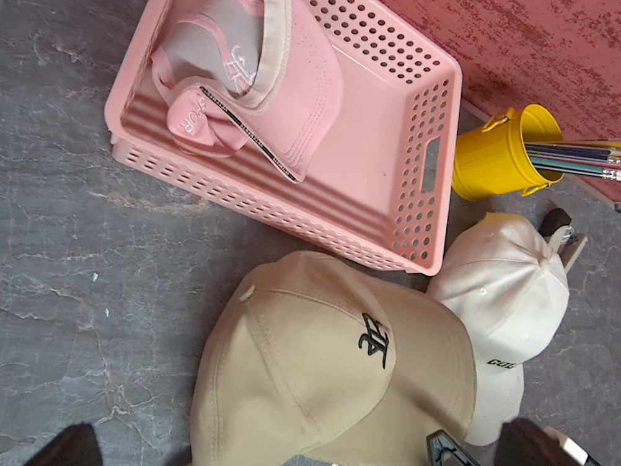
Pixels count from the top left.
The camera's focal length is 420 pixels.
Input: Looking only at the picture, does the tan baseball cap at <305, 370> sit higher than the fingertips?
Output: Yes.
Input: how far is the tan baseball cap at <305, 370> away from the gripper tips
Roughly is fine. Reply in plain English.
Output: Distance is 23 cm.
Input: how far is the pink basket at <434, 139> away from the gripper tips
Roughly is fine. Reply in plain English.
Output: Distance is 45 cm.
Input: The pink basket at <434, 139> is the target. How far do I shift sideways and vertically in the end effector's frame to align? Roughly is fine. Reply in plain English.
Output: It's 16 cm right and 7 cm down in the gripper's frame.
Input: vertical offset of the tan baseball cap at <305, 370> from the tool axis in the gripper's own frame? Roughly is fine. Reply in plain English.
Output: It's 16 cm down.
